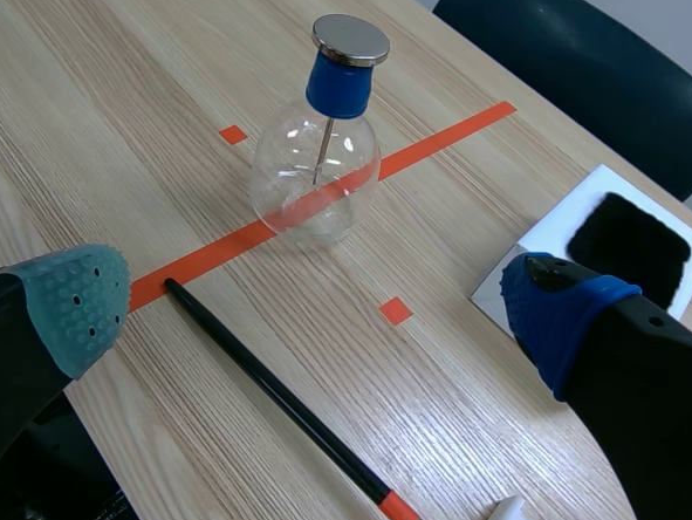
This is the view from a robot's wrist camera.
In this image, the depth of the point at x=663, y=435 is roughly 7 centimetres.
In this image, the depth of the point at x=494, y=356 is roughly 35 centimetres.
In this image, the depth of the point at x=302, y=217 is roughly 33 centimetres.
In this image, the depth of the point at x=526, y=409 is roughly 33 centimetres.
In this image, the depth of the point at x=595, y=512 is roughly 30 centimetres.
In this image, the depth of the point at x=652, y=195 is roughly 51 centimetres.
